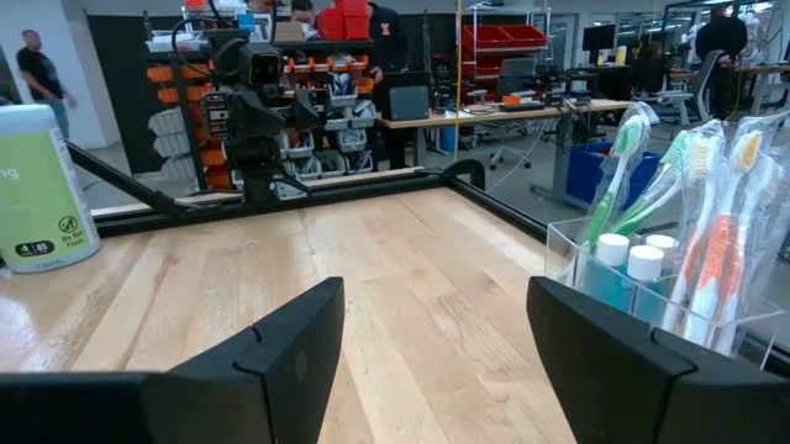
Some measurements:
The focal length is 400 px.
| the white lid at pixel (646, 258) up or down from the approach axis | down |
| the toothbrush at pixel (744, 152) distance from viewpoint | 28.7 cm |
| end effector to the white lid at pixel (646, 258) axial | 16.9 cm |
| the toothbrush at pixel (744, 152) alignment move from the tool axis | 24.3 cm to the right; 0.4 cm up |
